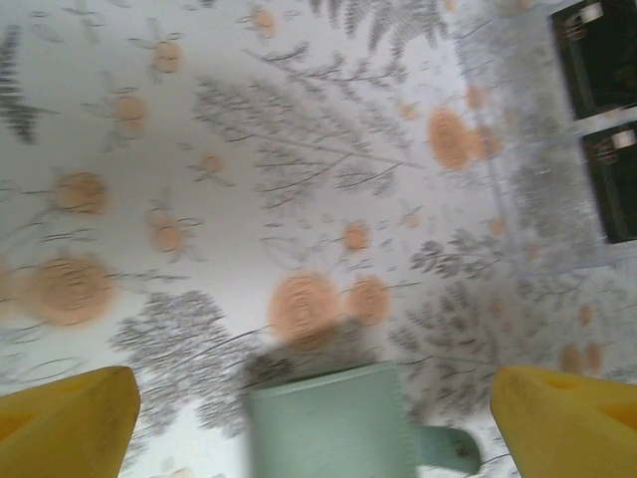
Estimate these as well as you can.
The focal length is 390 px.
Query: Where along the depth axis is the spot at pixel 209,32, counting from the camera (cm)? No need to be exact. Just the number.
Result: 20
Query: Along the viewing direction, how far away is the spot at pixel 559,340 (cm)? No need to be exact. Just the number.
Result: 32
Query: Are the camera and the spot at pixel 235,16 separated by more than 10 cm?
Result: Yes.
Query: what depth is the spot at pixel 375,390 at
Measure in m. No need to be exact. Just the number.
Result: 0.18
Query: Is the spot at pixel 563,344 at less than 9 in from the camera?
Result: No.
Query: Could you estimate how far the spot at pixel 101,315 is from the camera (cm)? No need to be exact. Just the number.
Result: 16
